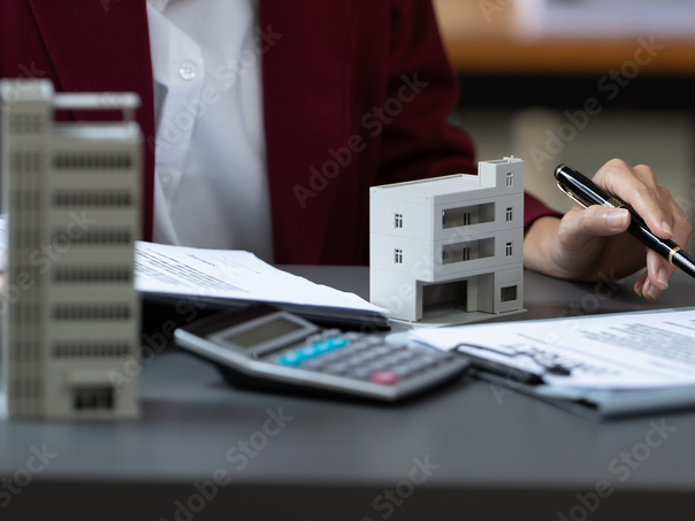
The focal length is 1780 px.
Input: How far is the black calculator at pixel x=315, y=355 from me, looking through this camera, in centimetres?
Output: 96.1 centimetres
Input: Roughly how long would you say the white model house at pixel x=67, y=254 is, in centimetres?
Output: 16.0 centimetres
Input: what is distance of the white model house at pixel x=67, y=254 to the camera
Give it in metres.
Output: 0.882 metres
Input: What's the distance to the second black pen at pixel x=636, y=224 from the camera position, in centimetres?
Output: 113.7 centimetres
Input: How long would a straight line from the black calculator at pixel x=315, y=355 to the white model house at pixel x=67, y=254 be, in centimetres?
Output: 15.3 centimetres
